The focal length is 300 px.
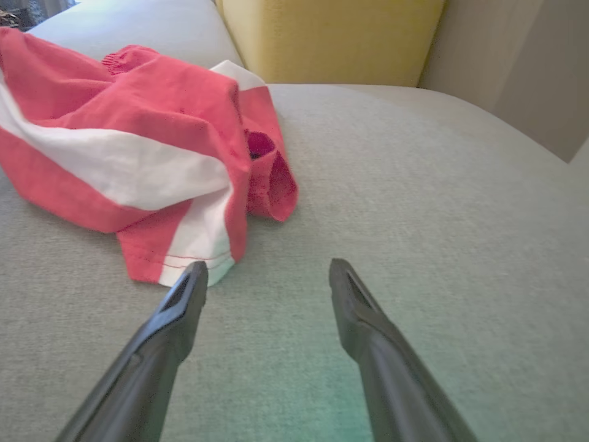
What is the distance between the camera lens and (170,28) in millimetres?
690

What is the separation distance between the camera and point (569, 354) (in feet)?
0.523

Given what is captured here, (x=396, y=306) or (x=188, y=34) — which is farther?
(x=188, y=34)

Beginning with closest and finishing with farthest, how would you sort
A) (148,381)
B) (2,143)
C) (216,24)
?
(148,381) < (2,143) < (216,24)

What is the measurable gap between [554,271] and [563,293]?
1.6 cm

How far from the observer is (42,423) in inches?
4.22

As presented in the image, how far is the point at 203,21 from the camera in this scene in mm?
836

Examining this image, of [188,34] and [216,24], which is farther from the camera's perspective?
[216,24]

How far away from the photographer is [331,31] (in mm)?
516

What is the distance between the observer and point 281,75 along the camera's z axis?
0.555m

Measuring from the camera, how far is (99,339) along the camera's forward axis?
5.19 inches

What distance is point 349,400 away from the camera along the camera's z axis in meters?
0.133

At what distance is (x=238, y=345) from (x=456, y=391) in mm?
104

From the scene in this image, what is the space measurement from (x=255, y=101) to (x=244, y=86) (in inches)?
0.59

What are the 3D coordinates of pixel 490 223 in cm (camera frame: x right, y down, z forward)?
(13.6, 0.2, 22.3)

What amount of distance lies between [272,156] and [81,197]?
0.107 meters

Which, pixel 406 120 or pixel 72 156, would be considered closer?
pixel 72 156

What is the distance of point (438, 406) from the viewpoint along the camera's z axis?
0.060 metres

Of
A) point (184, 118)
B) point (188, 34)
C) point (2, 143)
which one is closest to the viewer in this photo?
point (184, 118)

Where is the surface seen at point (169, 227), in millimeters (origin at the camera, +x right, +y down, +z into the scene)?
(-68, 3, 159)

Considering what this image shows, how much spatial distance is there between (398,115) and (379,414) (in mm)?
343

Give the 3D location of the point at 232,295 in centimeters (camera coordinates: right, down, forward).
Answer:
(-3.3, 4.0, 15.7)

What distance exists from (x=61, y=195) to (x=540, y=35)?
0.588m
